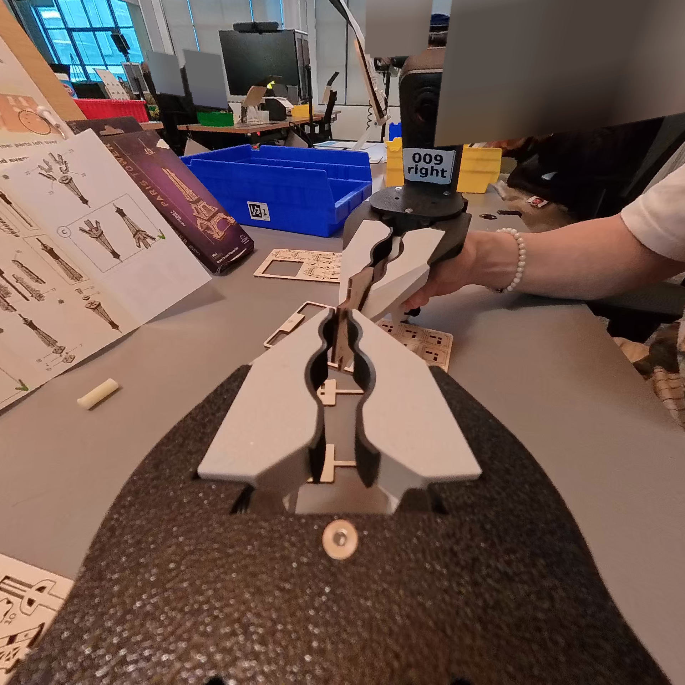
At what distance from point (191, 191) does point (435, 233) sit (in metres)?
0.349

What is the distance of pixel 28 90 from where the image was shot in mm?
286

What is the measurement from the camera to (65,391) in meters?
0.233

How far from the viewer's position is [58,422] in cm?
21.1

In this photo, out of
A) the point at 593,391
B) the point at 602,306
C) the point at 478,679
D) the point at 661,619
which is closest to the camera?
the point at 478,679

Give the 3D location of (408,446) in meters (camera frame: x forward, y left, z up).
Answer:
(0.071, -0.016, -0.026)

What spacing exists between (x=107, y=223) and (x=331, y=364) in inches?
10.20

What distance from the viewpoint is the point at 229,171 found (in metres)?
0.472

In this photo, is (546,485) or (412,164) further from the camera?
(412,164)

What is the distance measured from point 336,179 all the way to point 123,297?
0.480 metres

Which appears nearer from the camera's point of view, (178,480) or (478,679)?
(478,679)

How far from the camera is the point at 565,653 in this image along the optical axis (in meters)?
0.039

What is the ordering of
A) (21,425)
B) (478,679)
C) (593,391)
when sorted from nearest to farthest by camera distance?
(478,679) < (21,425) < (593,391)

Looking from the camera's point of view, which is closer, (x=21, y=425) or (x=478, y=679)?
(x=478, y=679)

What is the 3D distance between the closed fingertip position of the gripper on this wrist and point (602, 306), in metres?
0.414

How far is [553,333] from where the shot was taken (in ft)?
0.983

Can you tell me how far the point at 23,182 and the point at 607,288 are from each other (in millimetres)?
588

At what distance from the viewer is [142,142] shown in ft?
1.175

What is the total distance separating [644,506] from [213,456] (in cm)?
24.5

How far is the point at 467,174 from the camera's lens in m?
0.743

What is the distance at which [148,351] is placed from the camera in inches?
10.69

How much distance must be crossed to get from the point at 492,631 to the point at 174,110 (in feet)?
13.274

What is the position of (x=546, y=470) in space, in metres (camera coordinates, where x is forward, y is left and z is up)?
(0.188, -0.134, -0.084)

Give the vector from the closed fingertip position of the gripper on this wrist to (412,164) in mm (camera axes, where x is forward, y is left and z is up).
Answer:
(83, -58, 131)

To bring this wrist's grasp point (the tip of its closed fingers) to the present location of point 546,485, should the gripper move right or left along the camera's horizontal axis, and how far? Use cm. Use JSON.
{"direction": "right", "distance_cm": 4.4}

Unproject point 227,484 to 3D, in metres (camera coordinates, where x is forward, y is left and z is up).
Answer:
(0.063, 0.025, -0.031)

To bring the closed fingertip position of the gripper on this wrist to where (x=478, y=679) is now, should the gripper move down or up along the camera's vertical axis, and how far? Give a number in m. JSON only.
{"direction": "down", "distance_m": 0.058}
